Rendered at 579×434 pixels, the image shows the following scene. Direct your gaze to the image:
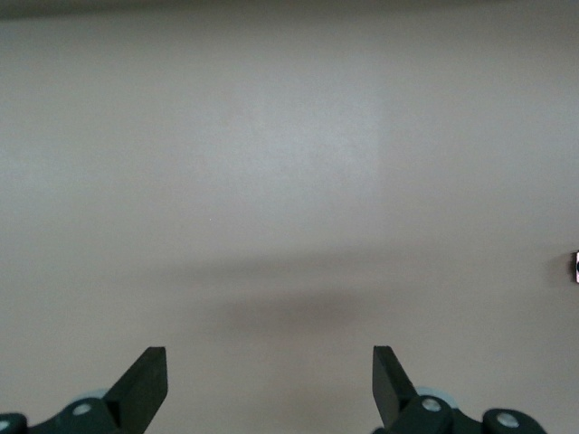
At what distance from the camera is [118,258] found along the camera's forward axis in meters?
0.567

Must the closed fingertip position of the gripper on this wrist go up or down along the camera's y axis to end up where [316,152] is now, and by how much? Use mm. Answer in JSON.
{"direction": "up", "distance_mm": 171}

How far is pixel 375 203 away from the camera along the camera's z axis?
561 mm

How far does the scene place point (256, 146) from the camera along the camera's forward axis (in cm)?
55.6

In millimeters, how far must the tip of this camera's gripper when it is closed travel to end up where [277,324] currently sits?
423

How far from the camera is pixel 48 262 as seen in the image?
1.862 ft

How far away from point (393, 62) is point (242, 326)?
0.487 m

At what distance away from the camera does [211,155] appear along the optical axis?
0.557 meters

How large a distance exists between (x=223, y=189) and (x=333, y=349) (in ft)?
1.041

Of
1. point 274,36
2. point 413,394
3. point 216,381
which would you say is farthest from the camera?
point 216,381

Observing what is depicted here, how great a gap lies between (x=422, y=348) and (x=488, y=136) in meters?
0.359

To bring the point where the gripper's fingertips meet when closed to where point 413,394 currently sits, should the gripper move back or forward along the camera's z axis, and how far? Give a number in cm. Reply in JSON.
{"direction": "back", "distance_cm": 5.0}

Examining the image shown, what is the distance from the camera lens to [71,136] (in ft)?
1.819

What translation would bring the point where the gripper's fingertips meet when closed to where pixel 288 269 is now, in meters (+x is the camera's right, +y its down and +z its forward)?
(0.004, 0.017, 0.403)

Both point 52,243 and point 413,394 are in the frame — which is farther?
point 52,243

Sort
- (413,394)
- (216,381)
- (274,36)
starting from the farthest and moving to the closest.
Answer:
(216,381) > (274,36) > (413,394)

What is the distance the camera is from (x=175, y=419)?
58.3 centimetres

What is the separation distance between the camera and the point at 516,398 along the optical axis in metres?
0.581

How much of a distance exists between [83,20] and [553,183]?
0.788m

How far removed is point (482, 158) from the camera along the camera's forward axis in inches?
21.93

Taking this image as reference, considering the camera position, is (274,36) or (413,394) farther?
(274,36)

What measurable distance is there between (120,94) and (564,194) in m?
0.727

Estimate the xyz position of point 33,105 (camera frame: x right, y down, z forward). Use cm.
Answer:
(-41.0, -18.4, 55.1)

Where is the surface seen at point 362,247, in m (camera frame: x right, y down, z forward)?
(0.113, 0.042, 0.566)

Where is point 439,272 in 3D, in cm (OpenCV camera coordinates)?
(23.9, 8.4, 56.8)

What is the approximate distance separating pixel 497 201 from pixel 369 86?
276mm
